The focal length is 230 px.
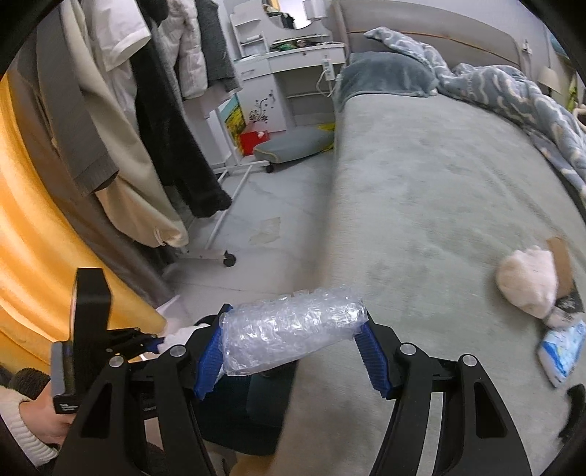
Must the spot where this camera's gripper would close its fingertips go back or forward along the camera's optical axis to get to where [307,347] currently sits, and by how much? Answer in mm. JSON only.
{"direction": "back", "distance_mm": 39}

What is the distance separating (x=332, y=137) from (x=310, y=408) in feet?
4.57

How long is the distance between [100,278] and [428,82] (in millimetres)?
1049

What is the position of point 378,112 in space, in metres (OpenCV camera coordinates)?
(0.217, -0.342, 0.468)

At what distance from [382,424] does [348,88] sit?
96.4 cm

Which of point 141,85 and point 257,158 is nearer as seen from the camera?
point 141,85

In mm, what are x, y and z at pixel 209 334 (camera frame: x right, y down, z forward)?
(-36, 37, 86)

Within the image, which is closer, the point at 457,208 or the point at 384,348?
the point at 384,348

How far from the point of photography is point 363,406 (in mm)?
117

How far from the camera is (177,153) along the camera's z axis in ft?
1.45

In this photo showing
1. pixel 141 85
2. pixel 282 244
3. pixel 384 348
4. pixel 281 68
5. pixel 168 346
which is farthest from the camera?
pixel 281 68

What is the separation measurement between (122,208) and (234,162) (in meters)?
0.98

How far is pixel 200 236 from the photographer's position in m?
0.95

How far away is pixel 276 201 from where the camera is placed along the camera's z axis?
40.44 inches

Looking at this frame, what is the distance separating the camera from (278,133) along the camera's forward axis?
1482mm

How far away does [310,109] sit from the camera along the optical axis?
152.2cm

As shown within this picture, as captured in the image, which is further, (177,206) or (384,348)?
(177,206)

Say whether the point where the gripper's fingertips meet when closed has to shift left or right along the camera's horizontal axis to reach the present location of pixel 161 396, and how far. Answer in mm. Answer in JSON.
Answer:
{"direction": "left", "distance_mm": 41}

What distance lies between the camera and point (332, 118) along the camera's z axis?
4.936 feet

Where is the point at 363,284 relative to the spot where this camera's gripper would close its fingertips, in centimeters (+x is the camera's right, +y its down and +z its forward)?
(6.1, -0.3, 5.8)

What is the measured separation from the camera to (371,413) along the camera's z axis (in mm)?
111

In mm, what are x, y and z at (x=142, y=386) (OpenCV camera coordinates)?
(-55, 51, 56)

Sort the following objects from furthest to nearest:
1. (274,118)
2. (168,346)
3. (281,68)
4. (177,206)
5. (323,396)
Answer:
1. (274,118)
2. (281,68)
3. (177,206)
4. (168,346)
5. (323,396)

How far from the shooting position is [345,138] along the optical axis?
1.443 ft

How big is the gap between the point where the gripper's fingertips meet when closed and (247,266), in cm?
69.7

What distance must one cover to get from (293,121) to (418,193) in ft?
5.36

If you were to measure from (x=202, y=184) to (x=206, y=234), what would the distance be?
1.565 feet
